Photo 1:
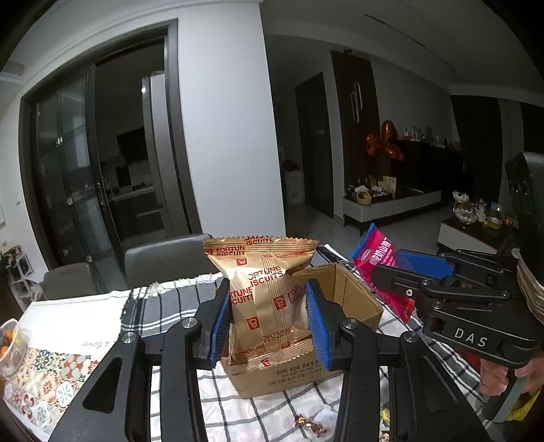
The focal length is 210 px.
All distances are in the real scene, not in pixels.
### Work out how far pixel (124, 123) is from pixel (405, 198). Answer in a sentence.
The Euclidean distance from pixel (124, 123) to pixel (405, 198) measures 14.2 ft.

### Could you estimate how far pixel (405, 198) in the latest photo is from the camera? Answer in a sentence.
The camera is separated from pixel (405, 198) in the latest photo by 7.5 ft.

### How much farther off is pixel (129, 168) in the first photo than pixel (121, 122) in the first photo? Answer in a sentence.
The distance from the camera to pixel (129, 168) in the first photo exceeds that to pixel (121, 122) in the first photo by 1.6 ft.

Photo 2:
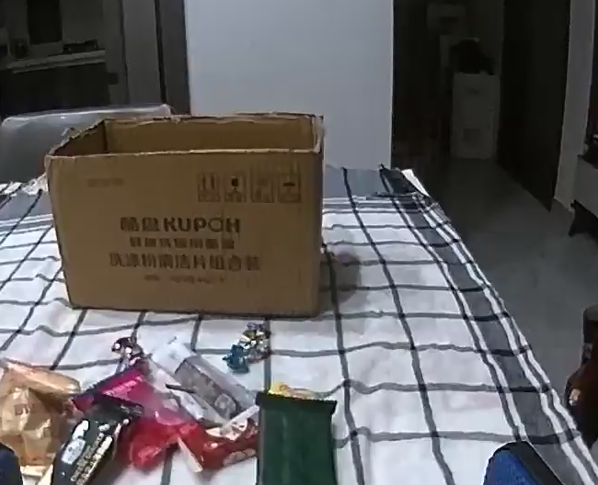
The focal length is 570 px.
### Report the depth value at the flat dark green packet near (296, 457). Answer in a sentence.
In camera coordinates, the flat dark green packet near (296, 457) has a depth of 1.0 ft.

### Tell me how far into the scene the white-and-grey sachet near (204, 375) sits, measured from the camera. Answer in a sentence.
The white-and-grey sachet near (204, 375) has a depth from the camera of 1.3 ft.

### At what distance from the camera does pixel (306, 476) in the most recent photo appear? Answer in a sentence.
The image puts pixel (306, 476) in the most recent photo at a depth of 1.0 ft.

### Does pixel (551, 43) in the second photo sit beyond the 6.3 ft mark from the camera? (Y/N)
Y

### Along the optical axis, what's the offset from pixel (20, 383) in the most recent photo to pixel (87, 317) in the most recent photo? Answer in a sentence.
The range offset of pixel (87, 317) in the most recent photo beyond pixel (20, 383) in the most recent photo is 0.5 ft.

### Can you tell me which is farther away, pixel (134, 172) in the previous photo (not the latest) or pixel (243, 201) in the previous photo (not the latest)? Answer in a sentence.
Between pixel (134, 172) in the previous photo (not the latest) and pixel (243, 201) in the previous photo (not the latest), the more distant from the lens is pixel (134, 172) in the previous photo (not the latest).

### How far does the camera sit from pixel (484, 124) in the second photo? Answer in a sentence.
Pixel (484, 124) in the second photo has a depth from the camera of 11.8 ft.

